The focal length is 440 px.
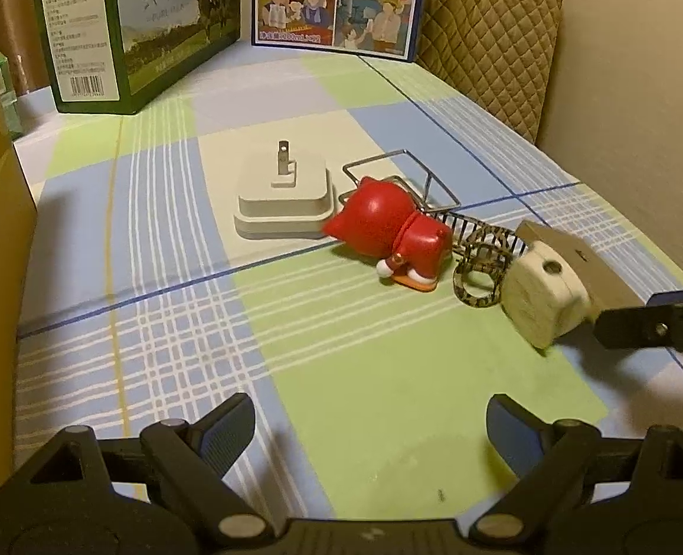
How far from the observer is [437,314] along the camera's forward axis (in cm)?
23.9

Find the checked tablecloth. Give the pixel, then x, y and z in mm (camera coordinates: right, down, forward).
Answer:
(324, 343), at (-9, 33, 223)

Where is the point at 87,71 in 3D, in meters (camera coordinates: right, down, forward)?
(-0.268, -0.214, 0.367)

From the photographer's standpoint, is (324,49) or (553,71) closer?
(324,49)

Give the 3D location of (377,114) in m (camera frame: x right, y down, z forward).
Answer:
(0.033, -0.158, 0.407)

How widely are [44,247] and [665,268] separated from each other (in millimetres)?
465

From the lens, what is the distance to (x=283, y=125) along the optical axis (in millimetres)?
383

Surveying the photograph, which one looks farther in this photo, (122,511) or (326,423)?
(326,423)

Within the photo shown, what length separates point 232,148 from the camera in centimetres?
35.2

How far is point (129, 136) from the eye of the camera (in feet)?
1.205

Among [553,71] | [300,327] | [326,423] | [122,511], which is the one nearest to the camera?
[122,511]

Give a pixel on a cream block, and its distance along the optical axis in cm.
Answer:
(546, 296), 20.0 cm

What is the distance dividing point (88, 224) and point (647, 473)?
1.090 feet

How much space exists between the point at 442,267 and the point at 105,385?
202mm

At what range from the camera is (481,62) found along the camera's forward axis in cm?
68.6

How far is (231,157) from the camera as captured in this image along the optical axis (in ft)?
1.120

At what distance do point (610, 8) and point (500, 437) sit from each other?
0.897 metres

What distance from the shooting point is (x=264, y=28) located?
531 mm

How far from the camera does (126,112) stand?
39.6 cm
